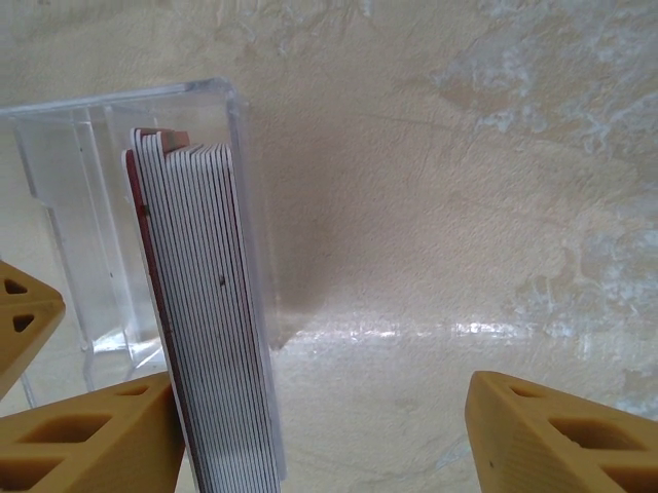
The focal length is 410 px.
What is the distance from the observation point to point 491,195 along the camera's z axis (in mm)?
139

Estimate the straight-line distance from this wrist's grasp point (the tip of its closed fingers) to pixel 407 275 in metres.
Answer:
0.07

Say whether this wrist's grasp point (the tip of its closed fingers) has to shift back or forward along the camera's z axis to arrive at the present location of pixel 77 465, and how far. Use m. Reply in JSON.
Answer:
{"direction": "back", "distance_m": 0.037}

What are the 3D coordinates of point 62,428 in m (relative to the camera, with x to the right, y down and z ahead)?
(-0.047, 0.033, 0.072)

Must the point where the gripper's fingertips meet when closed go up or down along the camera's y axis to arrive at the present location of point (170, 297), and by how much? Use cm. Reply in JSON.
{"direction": "up", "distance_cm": 2.4}

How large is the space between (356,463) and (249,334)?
0.449 feet

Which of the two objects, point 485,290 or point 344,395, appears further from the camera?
point 344,395

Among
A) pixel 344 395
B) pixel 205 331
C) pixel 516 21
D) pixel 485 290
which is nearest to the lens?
pixel 205 331

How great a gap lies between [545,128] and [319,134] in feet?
0.24

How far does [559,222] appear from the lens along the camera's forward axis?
0.14 m

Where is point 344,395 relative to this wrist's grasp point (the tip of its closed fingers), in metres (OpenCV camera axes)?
(0.007, 0.032, 0.080)

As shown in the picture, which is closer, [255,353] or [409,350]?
[255,353]

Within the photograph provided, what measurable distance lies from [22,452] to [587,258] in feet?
0.53

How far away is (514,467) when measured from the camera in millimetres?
72

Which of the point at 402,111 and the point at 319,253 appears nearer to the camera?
the point at 402,111

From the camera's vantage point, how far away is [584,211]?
0.445 ft

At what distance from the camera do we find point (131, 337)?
0.18 m

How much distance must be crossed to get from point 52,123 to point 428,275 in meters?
0.16

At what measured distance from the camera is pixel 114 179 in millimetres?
161

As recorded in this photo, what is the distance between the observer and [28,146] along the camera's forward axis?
0.16 m

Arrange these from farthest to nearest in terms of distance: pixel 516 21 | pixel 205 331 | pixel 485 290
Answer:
pixel 485 290 → pixel 516 21 → pixel 205 331

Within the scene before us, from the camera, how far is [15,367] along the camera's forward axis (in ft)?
0.37

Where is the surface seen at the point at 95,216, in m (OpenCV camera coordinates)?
(-0.096, -0.012, 0.167)

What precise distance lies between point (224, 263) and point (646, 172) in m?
0.14

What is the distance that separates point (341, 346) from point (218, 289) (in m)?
0.10

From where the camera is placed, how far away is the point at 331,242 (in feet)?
0.51

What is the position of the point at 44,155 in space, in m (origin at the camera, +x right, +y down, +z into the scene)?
(-0.115, -0.036, 0.163)
